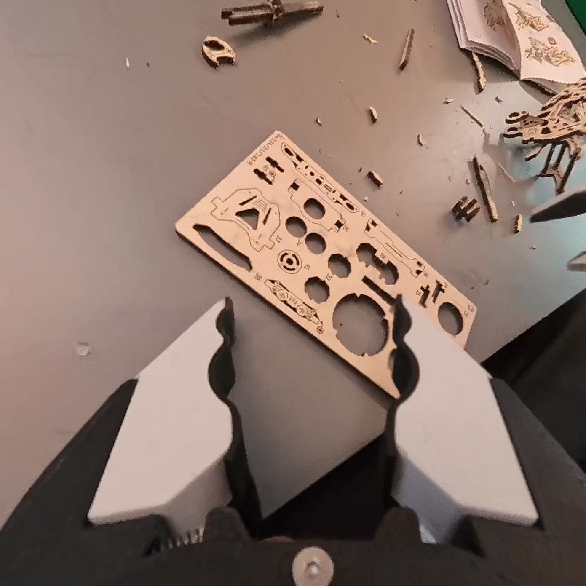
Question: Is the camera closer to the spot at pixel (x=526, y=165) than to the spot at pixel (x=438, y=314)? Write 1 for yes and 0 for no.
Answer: 0

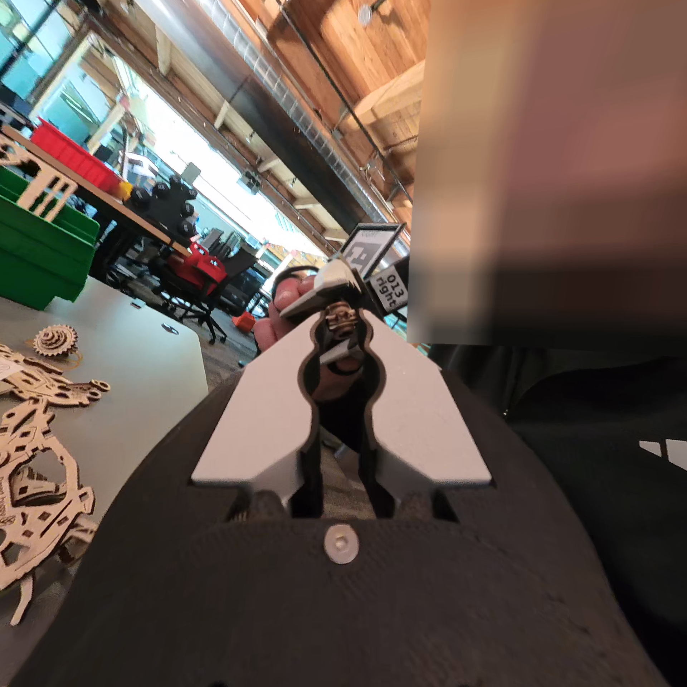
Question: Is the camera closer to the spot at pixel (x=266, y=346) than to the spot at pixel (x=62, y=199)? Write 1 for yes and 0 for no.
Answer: 1

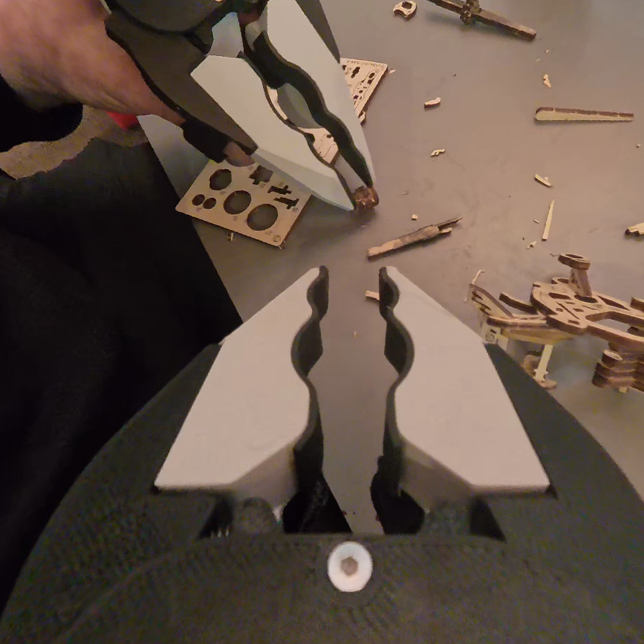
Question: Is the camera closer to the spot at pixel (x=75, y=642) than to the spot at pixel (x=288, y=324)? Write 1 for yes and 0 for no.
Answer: 1

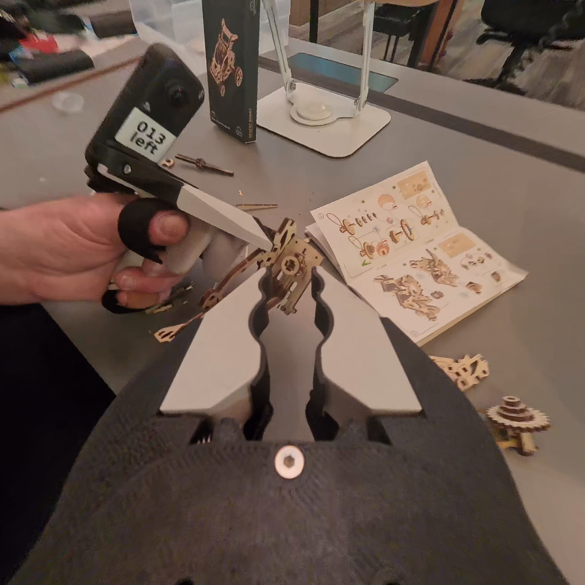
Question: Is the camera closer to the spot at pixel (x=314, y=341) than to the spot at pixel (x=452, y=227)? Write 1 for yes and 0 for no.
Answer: 1

